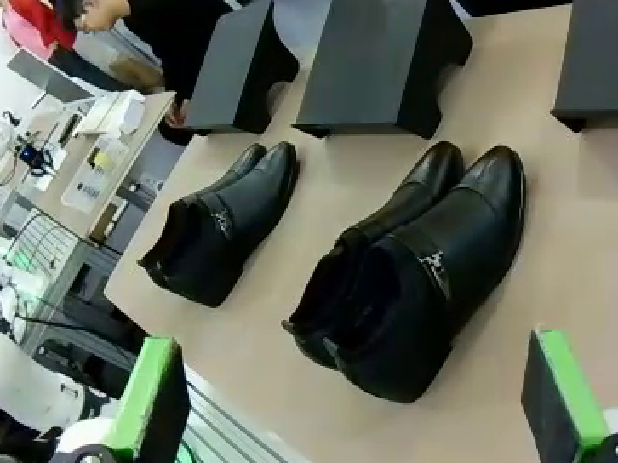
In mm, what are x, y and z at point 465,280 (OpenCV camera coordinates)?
(137, 44, 531)

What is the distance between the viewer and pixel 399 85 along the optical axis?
706mm

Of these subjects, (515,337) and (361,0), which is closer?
(515,337)

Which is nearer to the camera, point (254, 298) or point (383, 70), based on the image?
point (383, 70)

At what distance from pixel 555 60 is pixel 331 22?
0.344 m

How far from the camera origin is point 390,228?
61.1 cm

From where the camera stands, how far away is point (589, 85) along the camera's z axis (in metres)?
0.498

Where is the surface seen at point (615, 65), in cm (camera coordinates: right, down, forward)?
(26.7, -14.2, 47.8)

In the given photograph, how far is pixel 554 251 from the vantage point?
527mm

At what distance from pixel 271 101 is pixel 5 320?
1465 millimetres

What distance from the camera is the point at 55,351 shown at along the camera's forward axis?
2203 mm

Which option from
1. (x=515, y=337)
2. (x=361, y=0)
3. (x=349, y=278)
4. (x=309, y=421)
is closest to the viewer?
(x=515, y=337)

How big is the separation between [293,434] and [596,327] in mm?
336

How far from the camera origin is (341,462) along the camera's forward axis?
1.894 ft

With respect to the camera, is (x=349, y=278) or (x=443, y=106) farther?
(x=443, y=106)

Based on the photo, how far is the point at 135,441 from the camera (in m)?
0.105

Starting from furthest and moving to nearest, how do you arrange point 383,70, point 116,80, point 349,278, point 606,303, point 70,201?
point 116,80
point 70,201
point 383,70
point 349,278
point 606,303

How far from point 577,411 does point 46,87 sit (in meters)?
2.589

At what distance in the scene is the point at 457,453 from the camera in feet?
1.622

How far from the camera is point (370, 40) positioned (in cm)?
77.1

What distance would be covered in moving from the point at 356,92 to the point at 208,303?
1.180 ft

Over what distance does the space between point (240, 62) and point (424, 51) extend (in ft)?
1.457

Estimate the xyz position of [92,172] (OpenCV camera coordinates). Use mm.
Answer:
(-760, -197, 2070)
